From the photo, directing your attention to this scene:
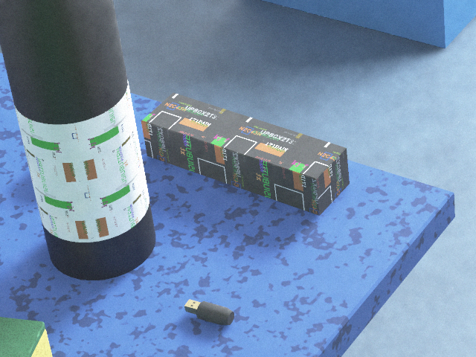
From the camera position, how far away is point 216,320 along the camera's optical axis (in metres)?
1.290

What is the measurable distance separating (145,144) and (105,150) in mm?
185

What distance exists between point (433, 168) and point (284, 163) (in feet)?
3.681

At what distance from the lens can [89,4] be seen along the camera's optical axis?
1.218 m

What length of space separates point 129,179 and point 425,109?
4.374 feet

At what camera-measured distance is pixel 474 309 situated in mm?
2234

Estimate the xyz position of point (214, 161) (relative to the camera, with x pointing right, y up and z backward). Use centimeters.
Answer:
(-2.0, 1.4, -142.4)

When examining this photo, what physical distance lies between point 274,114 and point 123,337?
134.9cm

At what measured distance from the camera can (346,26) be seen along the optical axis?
2.793m

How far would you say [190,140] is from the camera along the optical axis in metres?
1.426

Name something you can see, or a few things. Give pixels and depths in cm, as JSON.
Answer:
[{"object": "box", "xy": [247, 153], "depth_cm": 139.7}]

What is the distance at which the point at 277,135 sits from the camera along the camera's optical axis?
4.632 feet

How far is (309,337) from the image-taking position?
1.276 m

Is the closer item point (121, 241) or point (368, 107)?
point (121, 241)

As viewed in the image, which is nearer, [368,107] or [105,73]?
[105,73]

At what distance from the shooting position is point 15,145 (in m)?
1.508

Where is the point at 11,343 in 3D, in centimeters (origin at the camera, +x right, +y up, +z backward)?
(-16.6, -12.1, -124.8)
